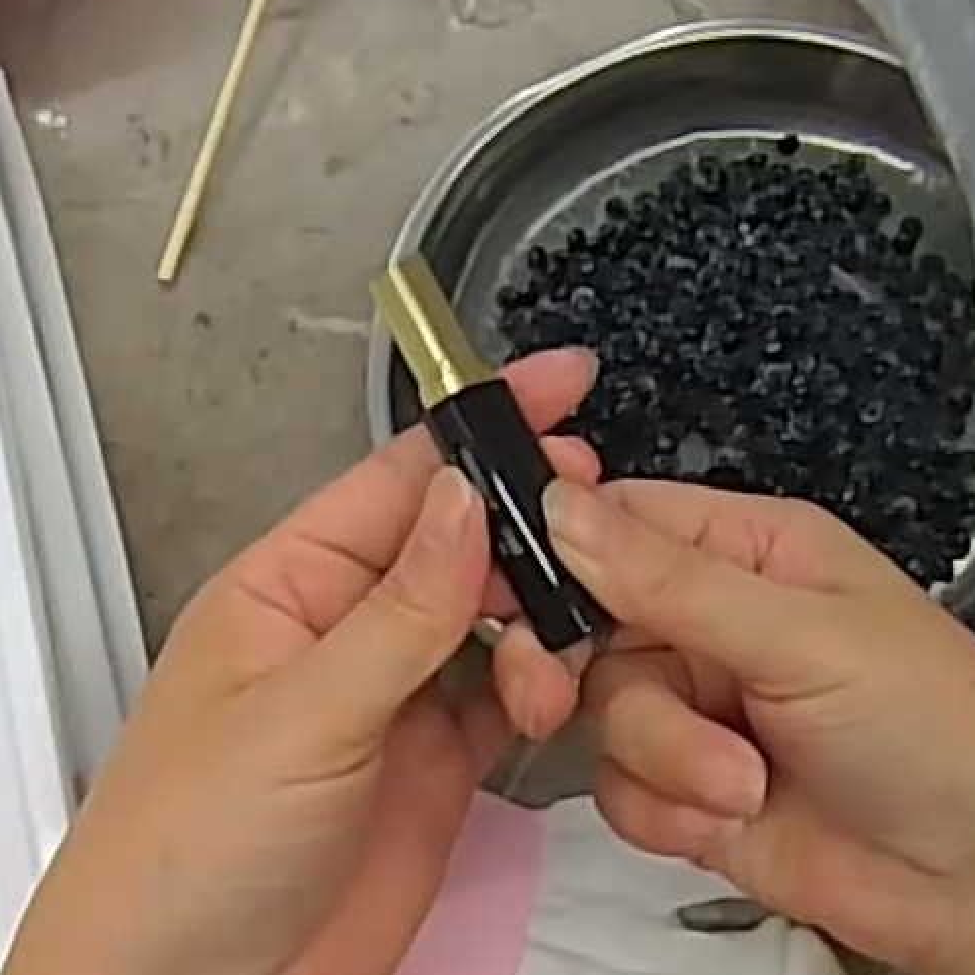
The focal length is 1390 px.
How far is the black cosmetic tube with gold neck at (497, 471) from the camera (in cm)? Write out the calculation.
Opposite edges: (395, 260), (589, 640)
True span ≈ 8.4 cm
Span in pixels = √((589 - 395)² + (640 - 260)²) = 427 px
Depth = focal length × true span / span in pixels = 1390 × 8.4 / 427 = 27.3 cm
